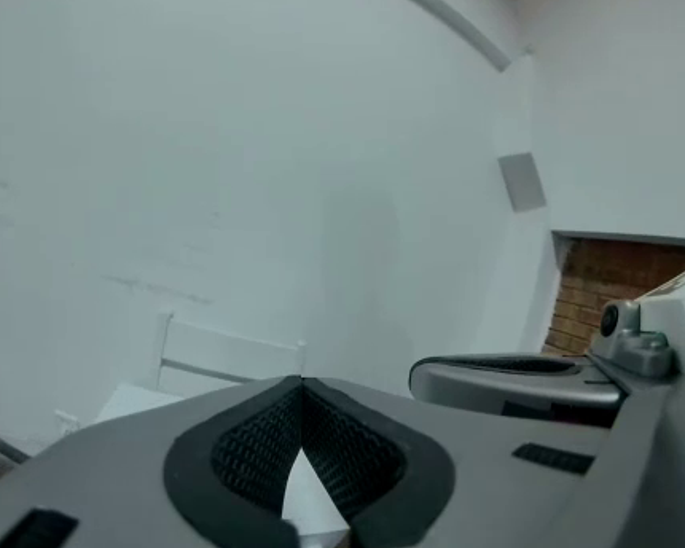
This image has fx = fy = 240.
Figure out the depth difference between the point at 402,177 and the closer point at 268,139
Answer in cm.
=> 15.8 cm
From the camera's viewpoint, is the point at 271,158 closer in than the point at 440,169?
=> Yes
how far past the point at 319,117 is the point at 402,340, depth-wise
Answer in cm.
=> 20.9 cm
At what distance from the camera does the point at 443,177 appear? Answer in cm.
=> 69.6 cm
